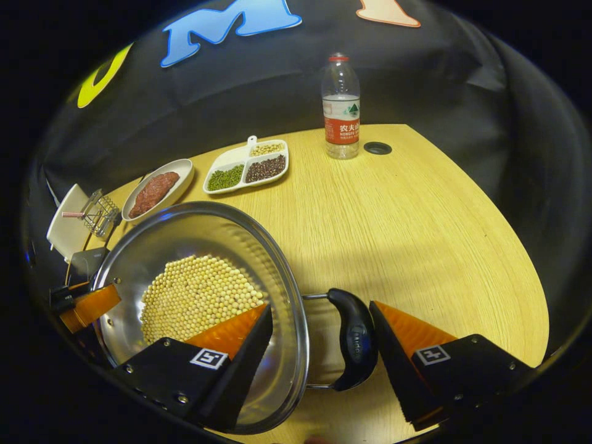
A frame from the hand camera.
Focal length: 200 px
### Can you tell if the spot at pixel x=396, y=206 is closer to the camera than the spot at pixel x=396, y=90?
Yes.

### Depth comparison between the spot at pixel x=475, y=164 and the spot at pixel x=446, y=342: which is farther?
The spot at pixel x=475, y=164.

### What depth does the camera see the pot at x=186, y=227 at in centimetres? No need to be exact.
21 centimeters.

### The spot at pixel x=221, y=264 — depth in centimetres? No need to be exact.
21 centimeters.

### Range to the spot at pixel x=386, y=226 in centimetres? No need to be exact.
21 centimeters.

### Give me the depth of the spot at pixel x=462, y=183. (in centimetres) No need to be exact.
23 centimeters.

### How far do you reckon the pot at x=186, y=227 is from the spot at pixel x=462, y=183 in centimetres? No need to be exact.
41 centimeters.

